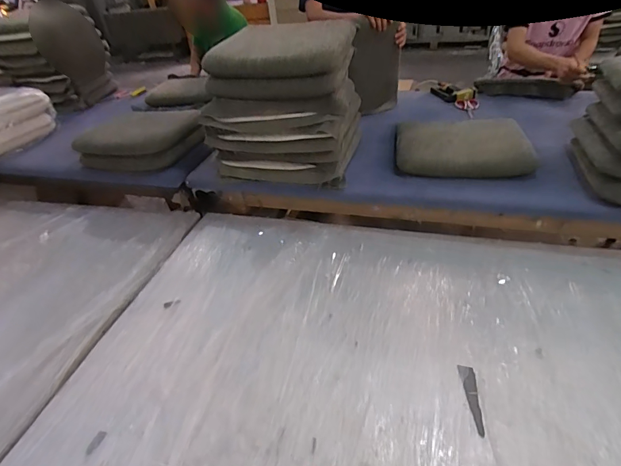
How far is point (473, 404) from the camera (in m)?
0.839
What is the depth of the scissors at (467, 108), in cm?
173.8
